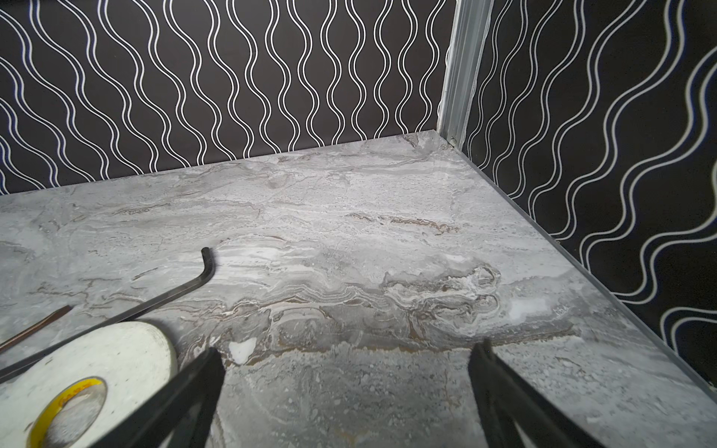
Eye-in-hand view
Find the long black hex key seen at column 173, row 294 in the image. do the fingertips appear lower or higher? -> In the image, the fingertips appear lower than the long black hex key seen at column 173, row 294.
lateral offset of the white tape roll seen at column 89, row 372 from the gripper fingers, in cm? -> Best guess: 18.3 centimetres to the left.
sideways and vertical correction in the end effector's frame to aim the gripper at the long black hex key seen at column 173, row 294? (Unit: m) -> Shift 0.154 metres to the left and 0.073 metres down.
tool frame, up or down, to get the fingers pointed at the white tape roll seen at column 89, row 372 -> For pointing at the white tape roll seen at column 89, row 372, the required vertical shift in the tool frame is down.
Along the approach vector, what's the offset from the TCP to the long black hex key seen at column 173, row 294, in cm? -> Roughly 11.4 centimetres ahead of the tips.
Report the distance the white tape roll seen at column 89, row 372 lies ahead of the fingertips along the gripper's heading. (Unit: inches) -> 2.1 inches more.
